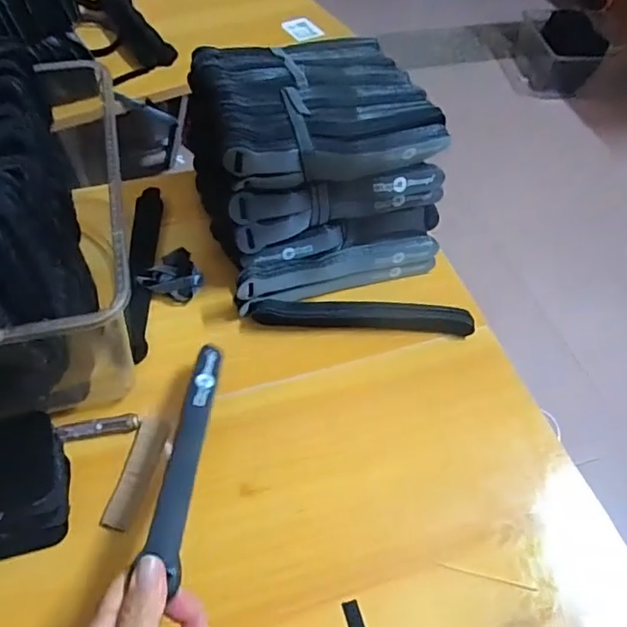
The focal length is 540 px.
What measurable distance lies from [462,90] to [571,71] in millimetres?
362

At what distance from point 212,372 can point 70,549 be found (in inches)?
6.25

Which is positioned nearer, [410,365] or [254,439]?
[254,439]

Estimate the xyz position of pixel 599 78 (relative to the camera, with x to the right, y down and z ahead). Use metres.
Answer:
(0.933, -0.768, 1.778)

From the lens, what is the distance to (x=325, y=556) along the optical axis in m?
0.396

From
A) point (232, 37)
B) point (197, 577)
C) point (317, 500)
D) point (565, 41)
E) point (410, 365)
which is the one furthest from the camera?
point (565, 41)

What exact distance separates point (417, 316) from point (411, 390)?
7.5cm

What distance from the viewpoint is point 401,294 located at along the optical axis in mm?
536

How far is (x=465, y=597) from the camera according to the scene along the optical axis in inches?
14.77

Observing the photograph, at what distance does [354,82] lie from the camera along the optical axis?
0.518 m

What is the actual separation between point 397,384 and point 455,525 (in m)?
0.122

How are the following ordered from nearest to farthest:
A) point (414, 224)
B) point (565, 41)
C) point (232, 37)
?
point (414, 224) → point (232, 37) → point (565, 41)

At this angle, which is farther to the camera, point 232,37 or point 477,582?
point 232,37

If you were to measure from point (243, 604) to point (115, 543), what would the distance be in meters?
0.104

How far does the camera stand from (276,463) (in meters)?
0.434

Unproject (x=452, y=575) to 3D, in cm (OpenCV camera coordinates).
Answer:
(9.9, 18.6, 38.6)

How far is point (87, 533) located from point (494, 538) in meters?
0.297

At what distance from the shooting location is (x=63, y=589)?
37.0 centimetres

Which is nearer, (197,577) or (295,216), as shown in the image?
(197,577)

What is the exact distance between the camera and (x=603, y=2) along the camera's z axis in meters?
2.127

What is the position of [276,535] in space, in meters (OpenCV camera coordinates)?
(-0.028, 0.164, 0.401)

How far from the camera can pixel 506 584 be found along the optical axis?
383mm

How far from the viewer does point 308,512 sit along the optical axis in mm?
414
